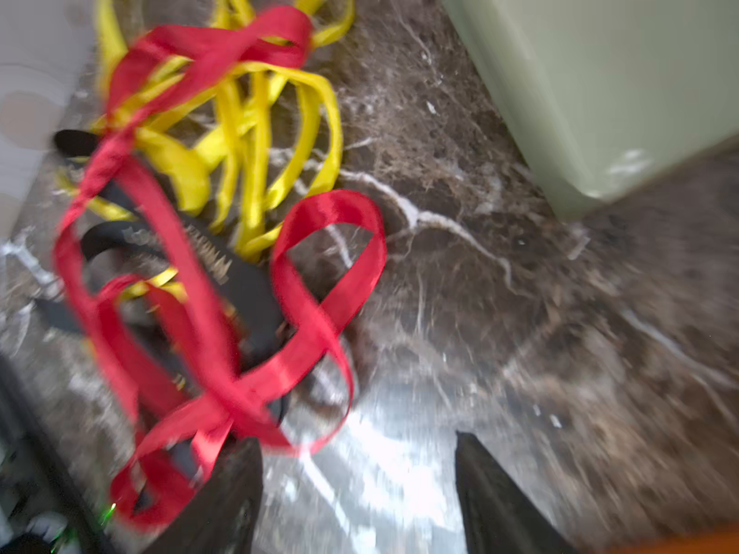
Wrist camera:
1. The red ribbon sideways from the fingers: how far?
77 mm to the left.
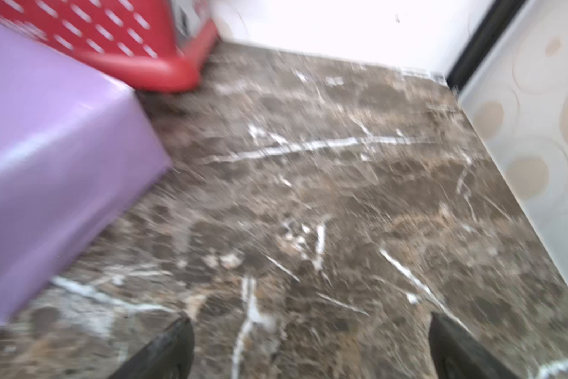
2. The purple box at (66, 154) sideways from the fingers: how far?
138 mm to the left.
